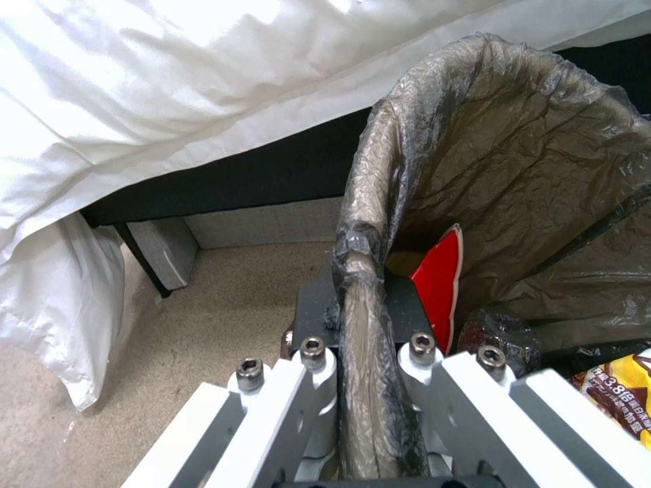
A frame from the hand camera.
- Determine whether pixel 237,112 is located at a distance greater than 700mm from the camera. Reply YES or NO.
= NO.
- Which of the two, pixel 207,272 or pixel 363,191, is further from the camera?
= pixel 207,272
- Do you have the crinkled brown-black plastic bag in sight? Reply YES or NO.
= YES.
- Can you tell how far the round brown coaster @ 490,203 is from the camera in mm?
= No round brown coaster in view.
